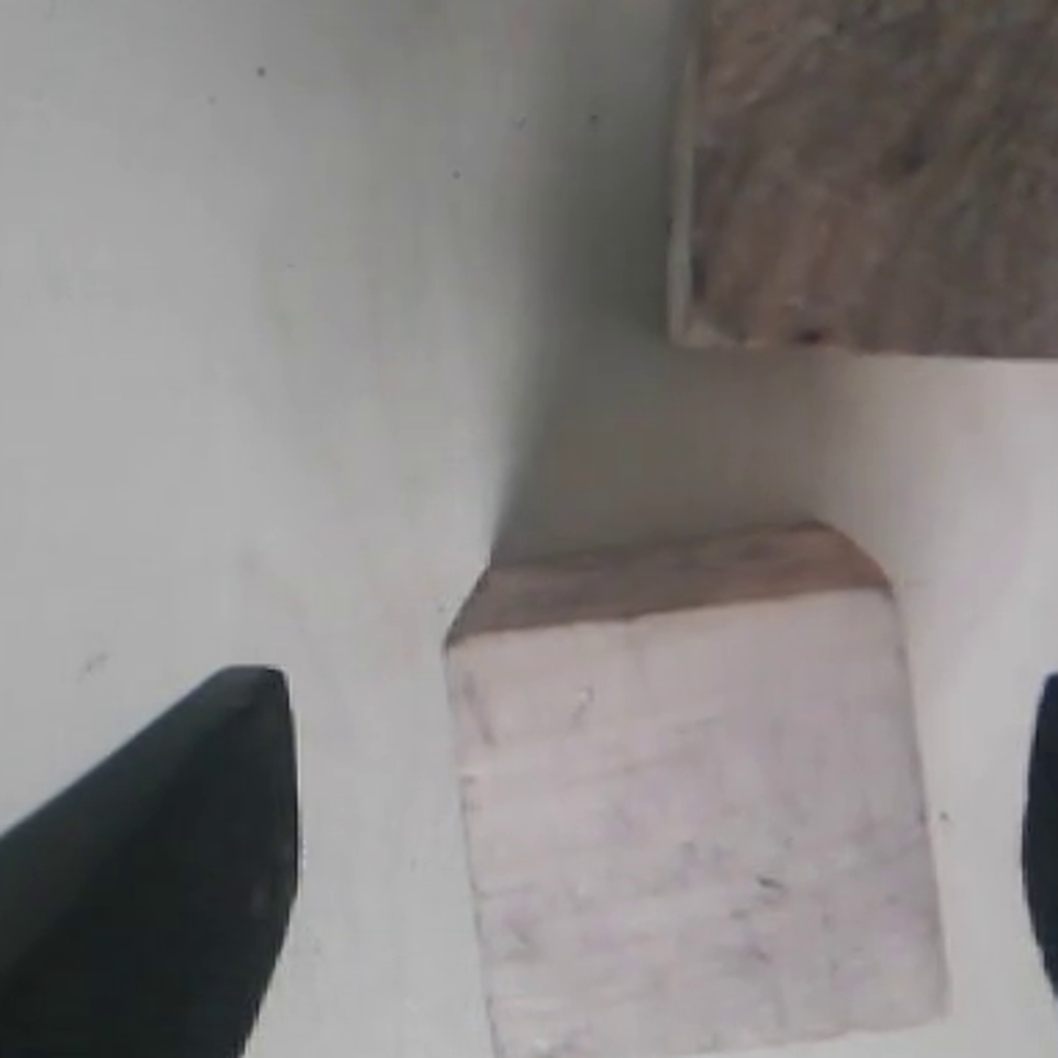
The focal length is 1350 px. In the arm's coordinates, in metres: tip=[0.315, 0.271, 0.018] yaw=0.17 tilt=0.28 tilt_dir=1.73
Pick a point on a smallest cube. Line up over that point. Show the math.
Smallest cube: at (695, 792)
Where the gripper would land: (653, 758)
Error right in the image ≈ 0.002 m
Error up in the image ≈ 0.003 m
Image right, in the arm's axes = (cos(yaw), sin(yaw)) = (cos(0.17), sin(0.17)) = (0.986, 0.169)
Image up, in the arm's axes = (-sin(yaw), cos(yaw)) = (-0.169, 0.986)
Move = error right * image right + error up * image up = 0.002 * (0.986, 0.169) + 0.003 * (-0.169, 0.986) = (0.001, 0.003) m
Goal = tip + move = (0.315, 0.271) + (0.001, 0.003) = (0.316, 0.274) m
Length of the move = sqrt(0.001^2 + 0.003^2) = 0.003 m
Lined up before moving (within 0.02 m)? 0.003 < 0.02, so yes
